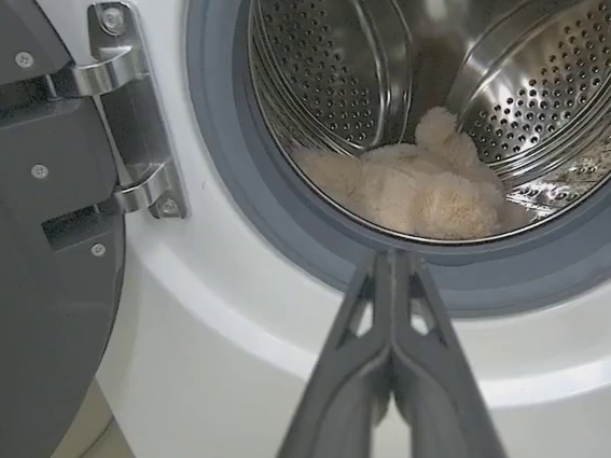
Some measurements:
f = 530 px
which is deeper the spot at column 97, row 334 or the plush toy at column 413, row 195
[1] the spot at column 97, row 334 [2] the plush toy at column 413, row 195
2
How far is the plush toy at column 413, row 195 from the spot at column 542, row 399?
[1] 21cm [2] 10cm [3] 15cm
1
what depth is the spot at column 185, row 77 at
[1] 34cm [2] 21cm
1
Depth to the spot at column 542, row 399, please.
[1] 39cm [2] 18cm [3] 9cm [4] 4cm
1
how far away is the spot at column 555, row 27 from the camera in this shot
[1] 60cm [2] 100cm
1
Let me check the distance from the spot at column 555, row 27 to the spot at column 182, row 438.
[1] 29cm [2] 61cm
2
Is the distance from the camera to the spot at column 182, row 438 smaller than the distance from the camera to the spot at column 580, row 91?
[1] Yes [2] No
1
